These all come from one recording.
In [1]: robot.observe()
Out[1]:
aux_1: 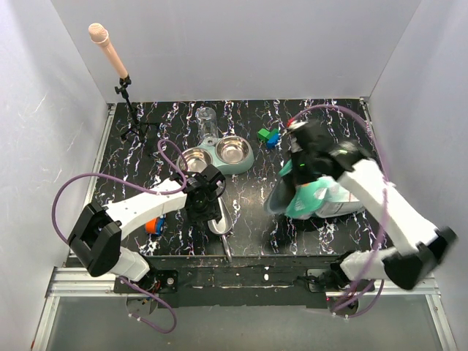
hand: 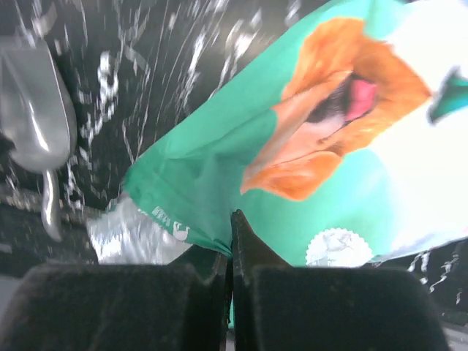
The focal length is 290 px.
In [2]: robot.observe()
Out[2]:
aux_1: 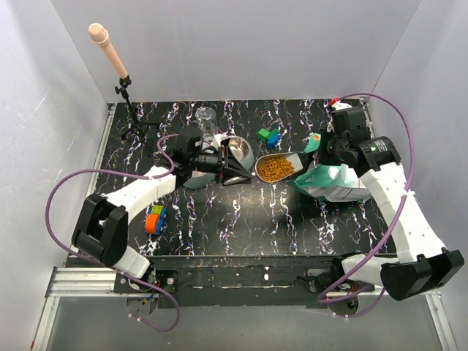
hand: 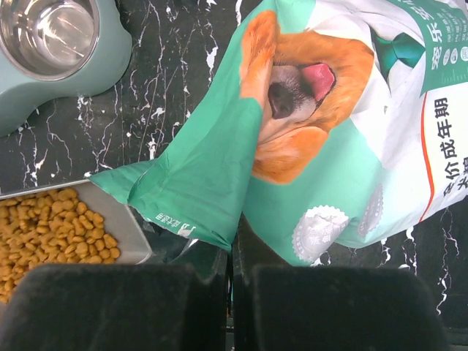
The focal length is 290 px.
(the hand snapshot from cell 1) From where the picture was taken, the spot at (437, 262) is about thirty-nine centimetres away.
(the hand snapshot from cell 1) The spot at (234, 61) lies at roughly thirty-two centimetres from the camera.
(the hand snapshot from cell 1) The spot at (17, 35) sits thirty-two centimetres from the camera.
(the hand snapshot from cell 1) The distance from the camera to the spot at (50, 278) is three centimetres.
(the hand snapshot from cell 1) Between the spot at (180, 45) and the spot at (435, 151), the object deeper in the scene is the spot at (180, 45).
